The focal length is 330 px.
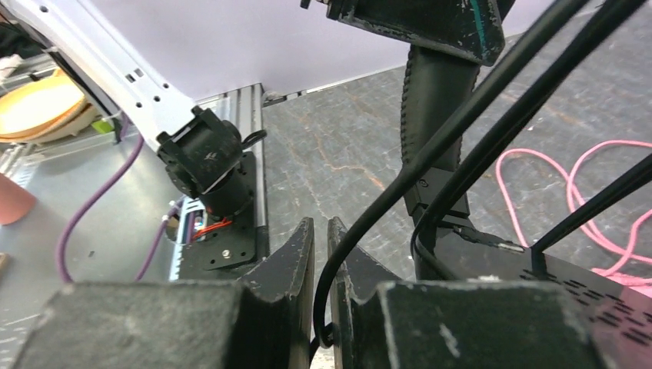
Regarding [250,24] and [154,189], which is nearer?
[154,189]

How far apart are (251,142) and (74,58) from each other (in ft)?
0.661

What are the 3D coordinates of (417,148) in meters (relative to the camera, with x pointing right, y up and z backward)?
(0.045, 0.018, -0.161)

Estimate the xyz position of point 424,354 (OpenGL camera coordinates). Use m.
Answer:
(0.009, -0.015, -0.030)

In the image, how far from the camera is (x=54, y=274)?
46.5cm

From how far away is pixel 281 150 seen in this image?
0.533 meters

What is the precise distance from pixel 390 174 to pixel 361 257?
36.5 cm

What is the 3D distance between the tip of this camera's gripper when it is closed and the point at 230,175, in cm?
29.1

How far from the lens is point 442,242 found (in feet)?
0.422

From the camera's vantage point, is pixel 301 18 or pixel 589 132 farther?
pixel 301 18

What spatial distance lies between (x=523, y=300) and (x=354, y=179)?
1.408ft

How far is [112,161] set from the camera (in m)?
0.615

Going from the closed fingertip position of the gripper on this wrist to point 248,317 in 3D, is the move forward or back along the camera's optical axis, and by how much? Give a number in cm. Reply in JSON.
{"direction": "back", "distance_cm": 10.9}

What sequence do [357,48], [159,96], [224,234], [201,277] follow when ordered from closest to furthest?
[159,96]
[201,277]
[224,234]
[357,48]

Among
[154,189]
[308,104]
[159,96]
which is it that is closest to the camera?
[159,96]

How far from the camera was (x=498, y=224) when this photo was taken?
37.0 cm

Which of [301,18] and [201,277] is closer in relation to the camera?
[201,277]

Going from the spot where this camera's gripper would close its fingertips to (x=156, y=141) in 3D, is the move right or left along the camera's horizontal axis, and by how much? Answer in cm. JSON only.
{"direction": "left", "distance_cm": 16.9}

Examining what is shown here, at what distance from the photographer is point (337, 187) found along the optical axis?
0.458 m

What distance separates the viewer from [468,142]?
1.497 ft

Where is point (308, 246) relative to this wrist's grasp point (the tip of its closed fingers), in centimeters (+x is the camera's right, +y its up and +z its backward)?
(-0.4, -0.3, 4.0)

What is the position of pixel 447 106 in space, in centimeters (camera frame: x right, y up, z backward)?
(5.8, 3.8, -15.8)

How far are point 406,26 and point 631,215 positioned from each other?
1.198ft

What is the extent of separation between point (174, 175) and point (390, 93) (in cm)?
37.6

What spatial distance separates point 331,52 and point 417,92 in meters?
0.544

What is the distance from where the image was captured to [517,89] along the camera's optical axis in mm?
506

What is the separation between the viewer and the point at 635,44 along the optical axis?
1.682 ft
